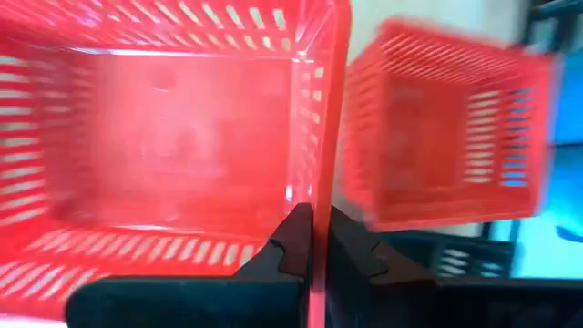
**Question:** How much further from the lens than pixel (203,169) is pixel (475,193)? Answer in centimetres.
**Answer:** 6.6

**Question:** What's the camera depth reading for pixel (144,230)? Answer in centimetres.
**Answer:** 19.0

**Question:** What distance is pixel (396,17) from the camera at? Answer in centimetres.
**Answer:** 23.2

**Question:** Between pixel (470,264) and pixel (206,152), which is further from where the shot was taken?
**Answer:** pixel (470,264)

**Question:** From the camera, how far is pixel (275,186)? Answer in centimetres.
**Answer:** 18.9

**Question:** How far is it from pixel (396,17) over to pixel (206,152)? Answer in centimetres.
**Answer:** 18.1

